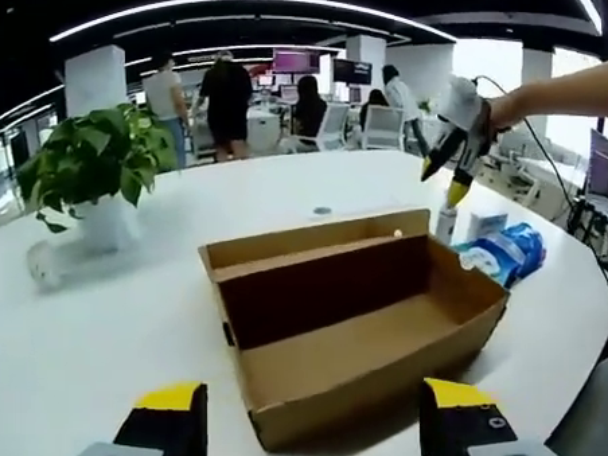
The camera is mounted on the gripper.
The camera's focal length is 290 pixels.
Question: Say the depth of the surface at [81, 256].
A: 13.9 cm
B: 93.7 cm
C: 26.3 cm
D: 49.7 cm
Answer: D: 49.7 cm

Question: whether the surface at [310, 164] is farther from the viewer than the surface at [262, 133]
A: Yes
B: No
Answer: B: No

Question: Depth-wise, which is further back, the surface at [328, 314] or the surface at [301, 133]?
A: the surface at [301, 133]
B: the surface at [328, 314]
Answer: A: the surface at [301, 133]

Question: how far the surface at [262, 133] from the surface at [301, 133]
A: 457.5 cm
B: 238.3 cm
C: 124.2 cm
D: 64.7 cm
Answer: D: 64.7 cm

